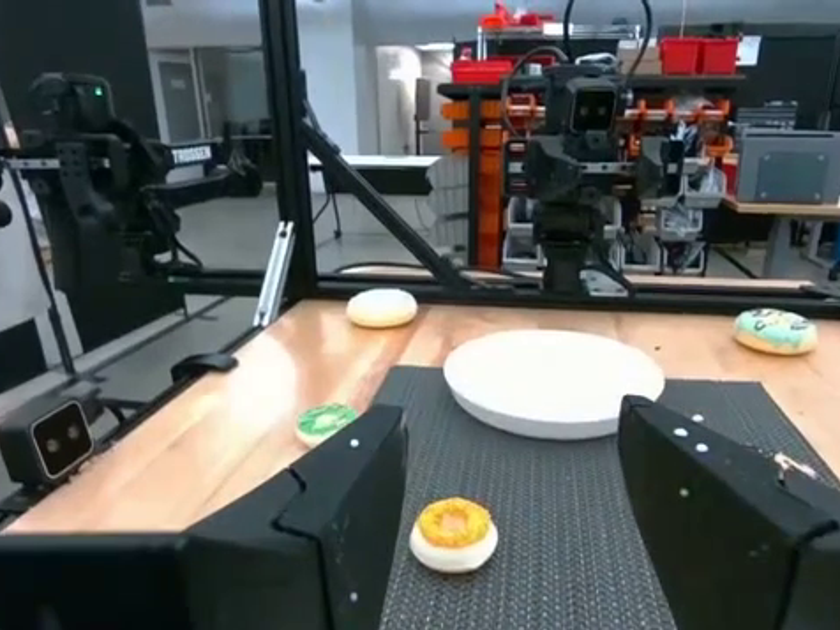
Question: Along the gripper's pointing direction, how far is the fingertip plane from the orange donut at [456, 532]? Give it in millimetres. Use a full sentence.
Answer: The forward distance from the fingertips along the approach axis to the orange donut at [456, 532] is 167 millimetres.

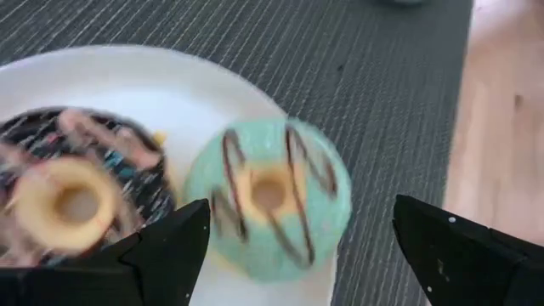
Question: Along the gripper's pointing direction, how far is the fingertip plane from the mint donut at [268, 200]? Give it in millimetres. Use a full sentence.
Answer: The forward distance from the fingertips along the approach axis to the mint donut at [268, 200] is 25 millimetres.

